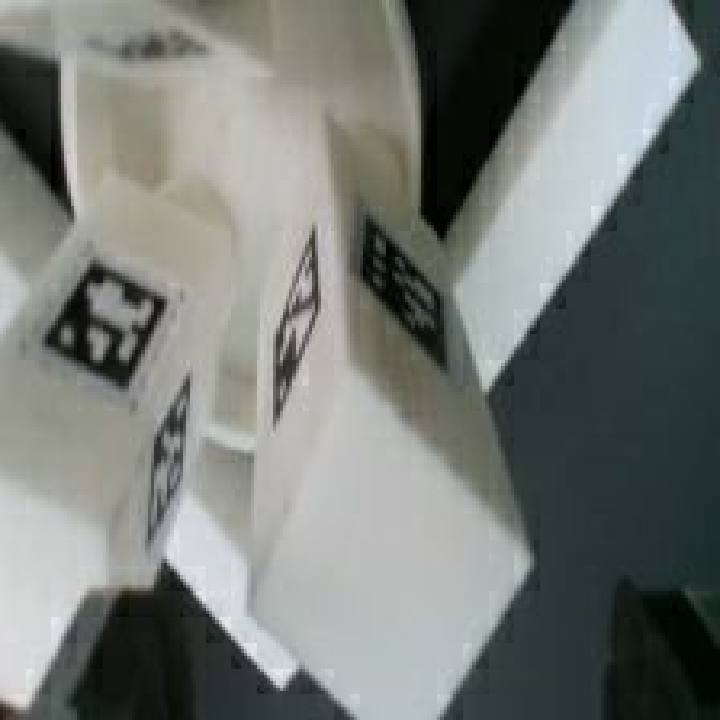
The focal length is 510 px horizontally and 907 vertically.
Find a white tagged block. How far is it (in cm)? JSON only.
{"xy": [387, 538], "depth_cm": 8.2}
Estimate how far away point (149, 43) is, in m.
0.102
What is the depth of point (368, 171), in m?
0.123
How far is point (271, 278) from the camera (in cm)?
13.5
